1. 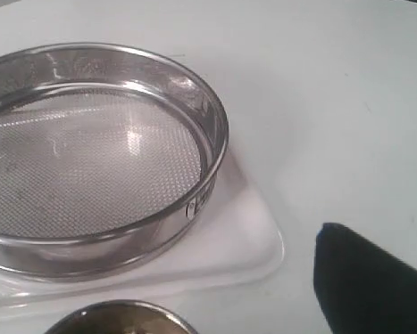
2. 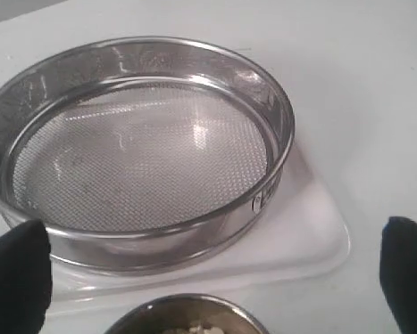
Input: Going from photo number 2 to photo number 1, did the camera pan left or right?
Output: Right
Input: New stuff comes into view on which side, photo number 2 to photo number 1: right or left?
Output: Right
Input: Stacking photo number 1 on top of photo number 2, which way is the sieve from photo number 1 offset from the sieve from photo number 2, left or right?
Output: Left
